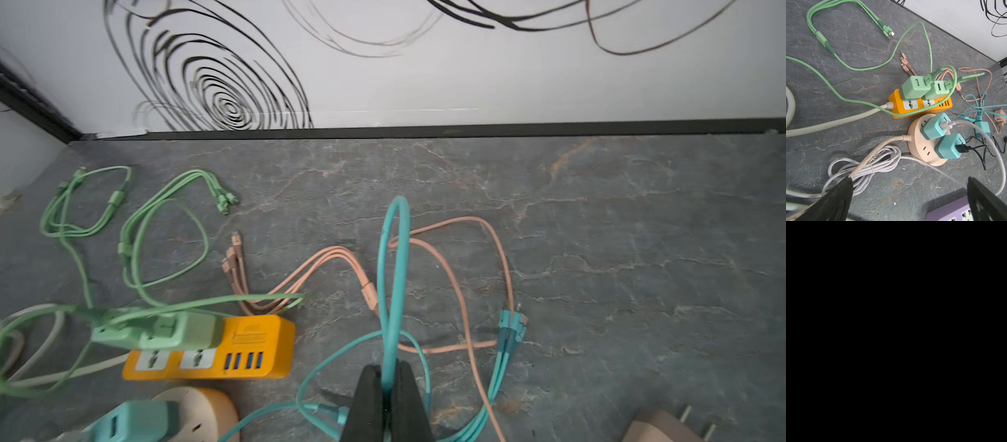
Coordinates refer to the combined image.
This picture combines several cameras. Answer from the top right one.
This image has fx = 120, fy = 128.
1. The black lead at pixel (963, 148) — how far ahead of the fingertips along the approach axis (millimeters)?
Approximately 95 mm.
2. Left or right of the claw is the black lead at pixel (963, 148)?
Right.
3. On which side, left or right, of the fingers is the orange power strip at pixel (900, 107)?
Left.
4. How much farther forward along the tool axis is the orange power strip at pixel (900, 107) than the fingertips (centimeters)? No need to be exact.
Approximately 15 cm.
